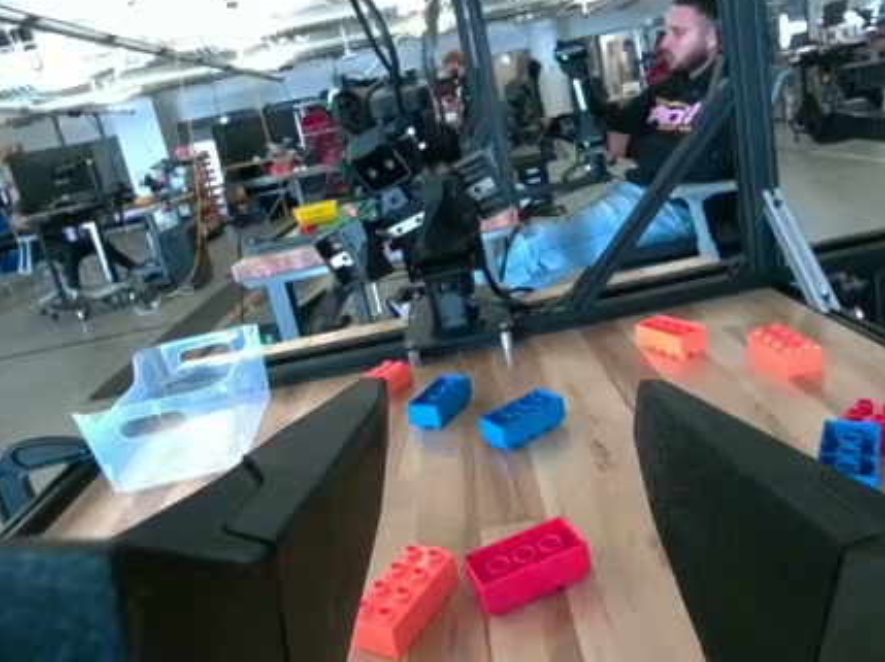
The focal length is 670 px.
1. To bring the blue block at (529,415) over to the red block at (533,561), does the robot need to move it down or up in the image?
down
2. In the direction the gripper is pointing, would moving 500 mm take the fingertips beyond the blue block at (529,415)? (Y/N)
Y
3. Quick check: is the end effector to the right of the red block at (533,561)? (Y/N)
N
4. Does moving the red block at (533,561) to where the blue block at (529,415) is mean moving it farther from the camera or closer to the camera?
farther
5. with the blue block at (529,415) stationary, does the gripper need to move left to line up with it? (Y/N)
N
